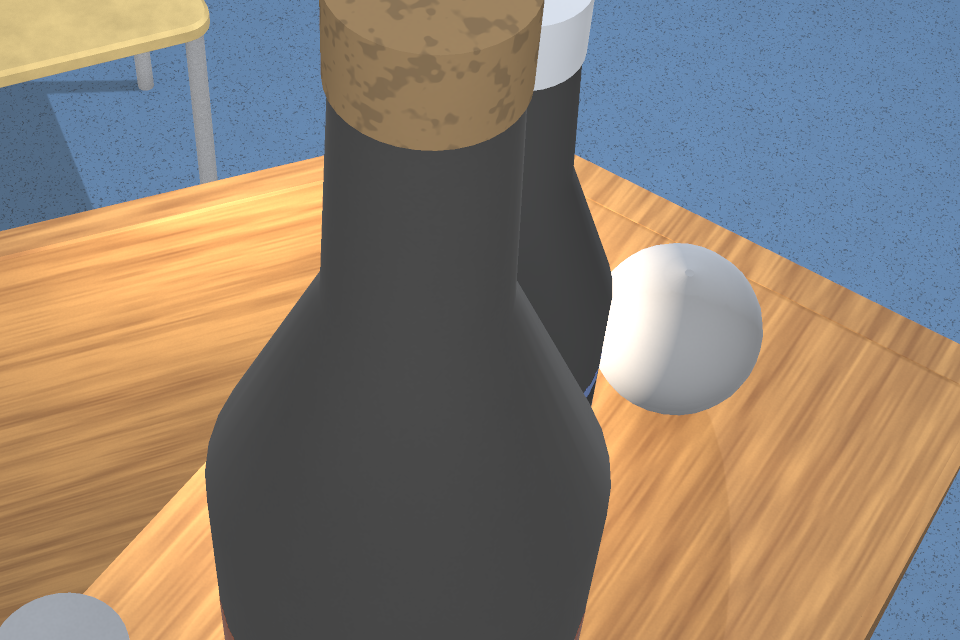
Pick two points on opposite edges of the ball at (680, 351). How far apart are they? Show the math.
Actual size ≈ 5.5 cm
Edges: (672, 414), (694, 245)
Size in the image = √((694 − 672)² + (414 − 245)²) = 170 px
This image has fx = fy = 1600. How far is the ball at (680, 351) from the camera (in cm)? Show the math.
Depth = focal length × actual size ÷ size in the image = 1600 × 5.5 ÷ 170 = 51.8 cm
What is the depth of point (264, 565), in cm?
28.0
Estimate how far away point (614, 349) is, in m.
0.513
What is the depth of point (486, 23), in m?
0.207
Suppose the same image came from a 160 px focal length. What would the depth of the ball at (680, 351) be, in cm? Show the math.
Depth = focal length × actual size ÷ size in the image = 160 × 5.5 ÷ 170 = 5.2 cm
